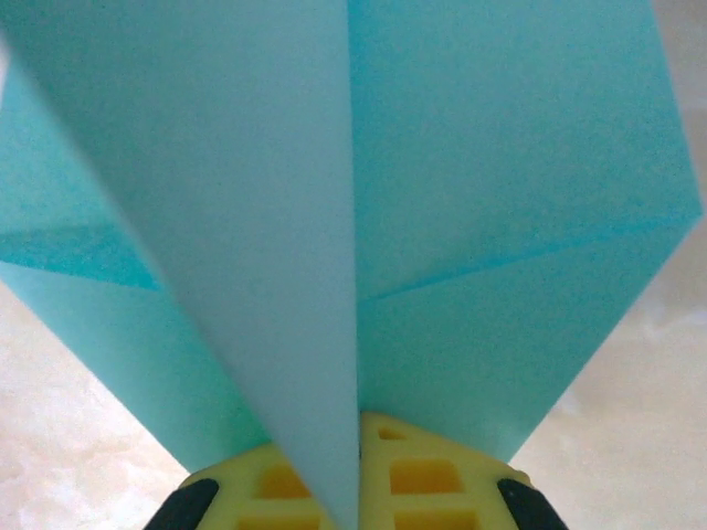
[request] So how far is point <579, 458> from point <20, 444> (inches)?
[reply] approximately 5.4in
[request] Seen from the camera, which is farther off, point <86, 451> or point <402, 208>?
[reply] point <86, 451>
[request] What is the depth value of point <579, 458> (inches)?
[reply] approximately 3.9in
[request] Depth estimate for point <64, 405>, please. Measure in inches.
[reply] approximately 4.1in
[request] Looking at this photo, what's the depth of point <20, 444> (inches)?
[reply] approximately 4.3in
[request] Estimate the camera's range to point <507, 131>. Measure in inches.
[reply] approximately 2.8in
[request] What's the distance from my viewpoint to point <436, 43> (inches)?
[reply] approximately 2.7in
